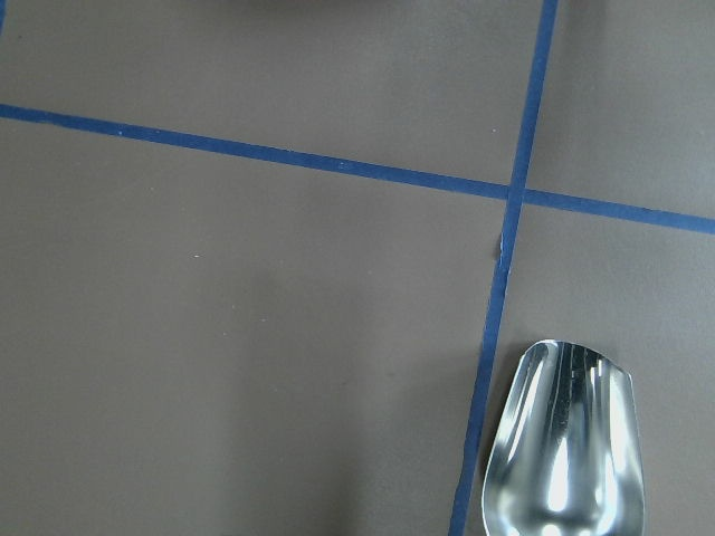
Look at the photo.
Camera-to-pixel column 504, row 374 range? Use millimeters.
351
How far off is pixel column 154, row 230 from whoever took this picture? Use millimeters.
372
Quick one: depth of pixel column 323, row 266? Use millimeters.
362
Find the distance between pixel column 409, row 31 and the camera. Use millimeters.
363
Pixel column 524, row 315 from pixel column 154, row 230, distance? Use millimeters.
267
What distance is pixel column 478, row 296 from the camera at? Use millimeters.
354
Estimate how far pixel column 504, row 374 lies from pixel column 323, row 266 in the physical scene. Use millimeters.
145
